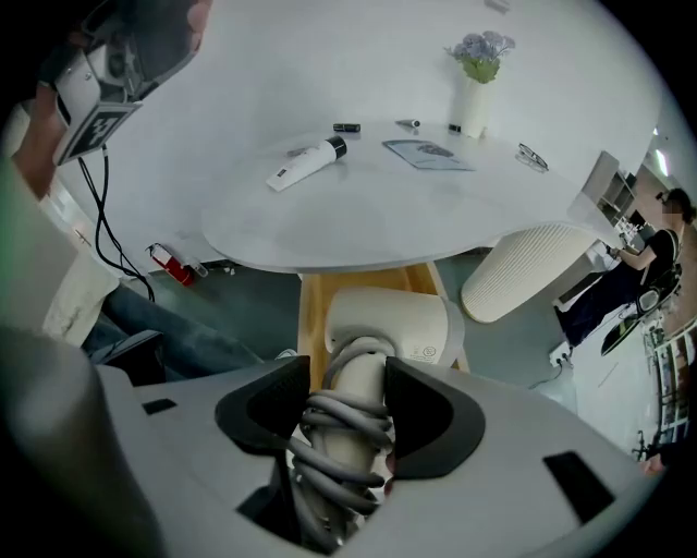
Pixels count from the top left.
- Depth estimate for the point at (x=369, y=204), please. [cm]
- Approx. 14.8 centimetres
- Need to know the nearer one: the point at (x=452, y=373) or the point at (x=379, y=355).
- The point at (x=452, y=373)
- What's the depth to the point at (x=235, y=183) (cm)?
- Approx. 22.5 centimetres
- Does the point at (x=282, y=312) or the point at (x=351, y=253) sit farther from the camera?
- The point at (x=282, y=312)
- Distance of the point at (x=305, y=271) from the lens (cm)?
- Approx. 11.7 centimetres
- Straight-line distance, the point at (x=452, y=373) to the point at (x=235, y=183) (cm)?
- Approx. 35.9 centimetres
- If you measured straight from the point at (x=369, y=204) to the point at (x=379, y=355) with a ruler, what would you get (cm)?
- Approx. 13.1 centimetres
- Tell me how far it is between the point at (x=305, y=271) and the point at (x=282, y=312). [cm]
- Approx. 99.6 centimetres
